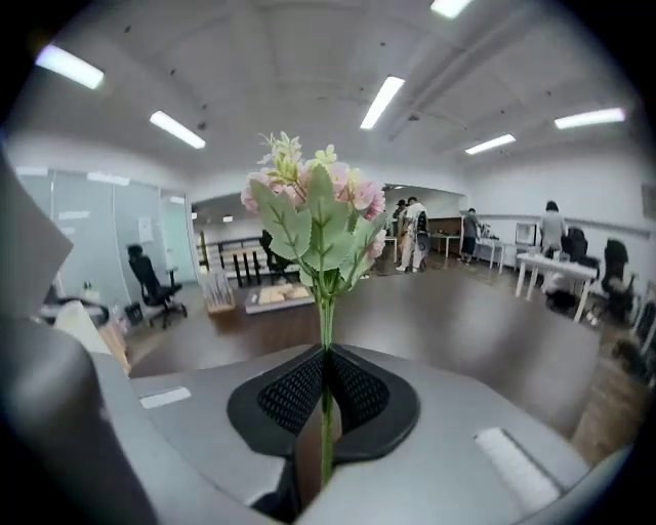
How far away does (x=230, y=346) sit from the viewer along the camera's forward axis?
30.8 centimetres

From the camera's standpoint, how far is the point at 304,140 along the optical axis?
3002 millimetres

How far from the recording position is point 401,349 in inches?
11.18

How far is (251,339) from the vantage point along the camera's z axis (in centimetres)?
33.7

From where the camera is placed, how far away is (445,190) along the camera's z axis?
353.0 centimetres

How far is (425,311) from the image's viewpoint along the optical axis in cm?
41.4

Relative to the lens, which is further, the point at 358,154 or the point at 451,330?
the point at 358,154

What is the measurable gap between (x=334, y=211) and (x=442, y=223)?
6257mm

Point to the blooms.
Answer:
[308, 195]

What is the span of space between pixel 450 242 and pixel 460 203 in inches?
56.85

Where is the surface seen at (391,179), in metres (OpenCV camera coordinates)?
(1.538, -2.163, 3.397)

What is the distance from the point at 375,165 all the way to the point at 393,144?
2.759 ft

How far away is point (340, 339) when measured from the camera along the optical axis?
0.34m

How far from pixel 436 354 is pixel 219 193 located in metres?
4.43

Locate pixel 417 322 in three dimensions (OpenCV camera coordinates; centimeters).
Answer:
(23.5, 14.7, 36.6)

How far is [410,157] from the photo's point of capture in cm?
328.2

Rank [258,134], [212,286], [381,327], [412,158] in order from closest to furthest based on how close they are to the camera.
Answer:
[381,327], [212,286], [258,134], [412,158]

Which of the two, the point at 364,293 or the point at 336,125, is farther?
the point at 336,125
